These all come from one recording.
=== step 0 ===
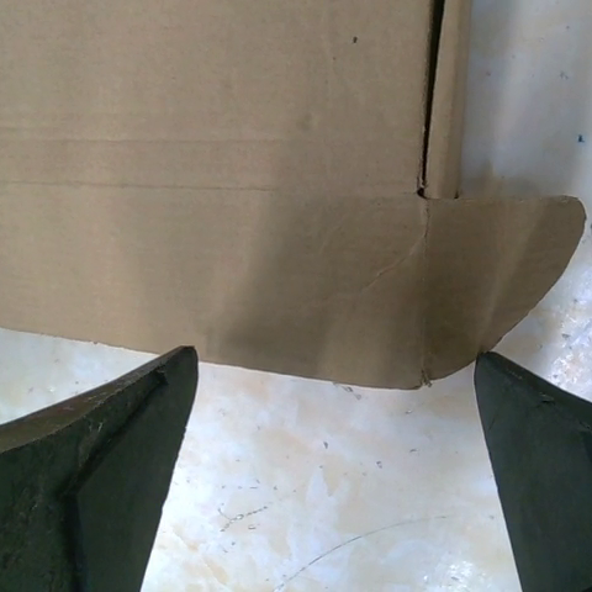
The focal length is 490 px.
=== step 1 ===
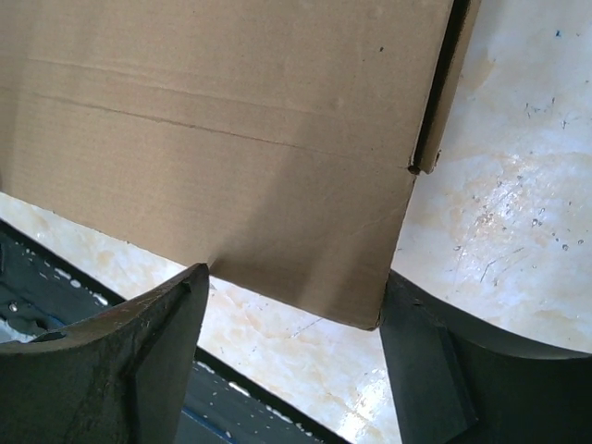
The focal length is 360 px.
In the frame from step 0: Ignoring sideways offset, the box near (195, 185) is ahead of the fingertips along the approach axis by 5 cm.
